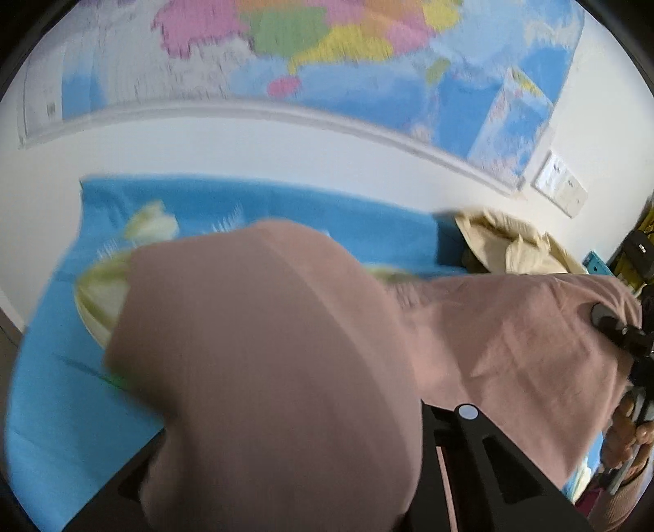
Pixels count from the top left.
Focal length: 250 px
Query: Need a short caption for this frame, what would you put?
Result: Gripper holding up pinkish cloth
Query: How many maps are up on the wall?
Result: There is one map on the wall.
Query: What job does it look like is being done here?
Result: Handling or folding a garment
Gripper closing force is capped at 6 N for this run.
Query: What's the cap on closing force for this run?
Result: 6 N
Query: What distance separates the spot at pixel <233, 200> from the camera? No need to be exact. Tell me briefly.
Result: 30 centimetres from the camera.
